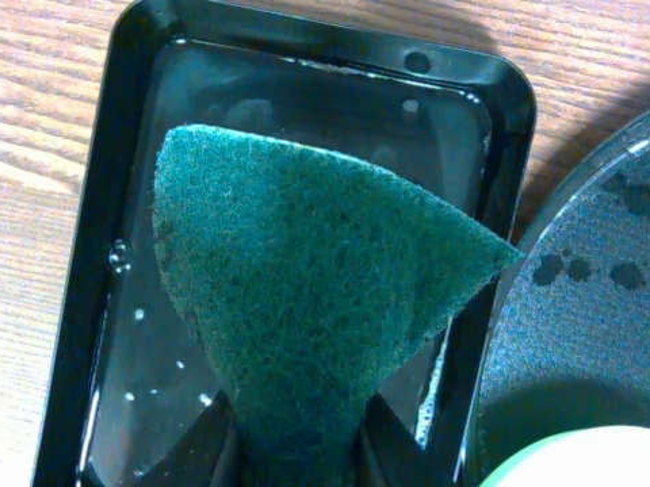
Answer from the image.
depth at the small rectangular tray at pixel <92, 271> - 20.2cm
pixel <75, 444> vs pixel <373, 317> farther - Pixel <75, 444>
pixel <91, 390> camera distance - 22.1cm
lens-to-pixel <526, 60> distance - 23.4cm
